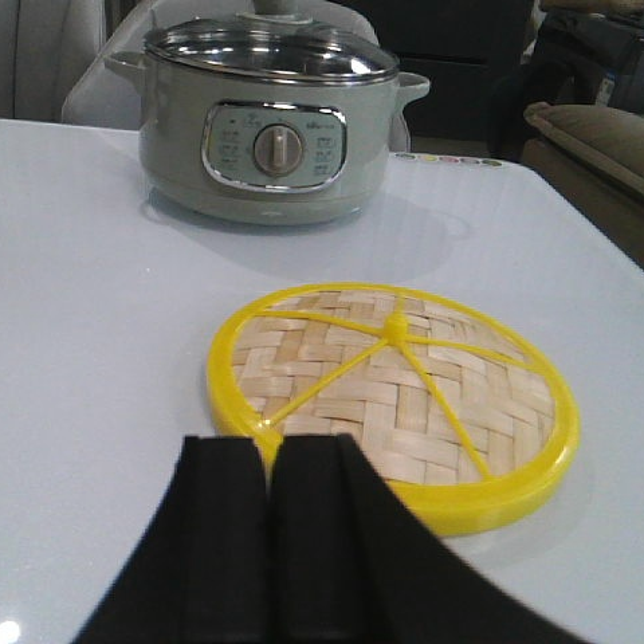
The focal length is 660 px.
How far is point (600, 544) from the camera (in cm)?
32.6
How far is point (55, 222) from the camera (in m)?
0.592
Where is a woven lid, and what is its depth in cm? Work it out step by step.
Location: (393, 392)
Edges: (223, 325), (568, 468)
Size in pixels = √((568 − 223)² + (468 − 325)²) = 373 px
Real size ≈ 21.4 cm
Depth = focal length × real size ÷ size in pixels = 660 × 21.4 ÷ 373 = 37.9 cm
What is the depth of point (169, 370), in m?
0.416
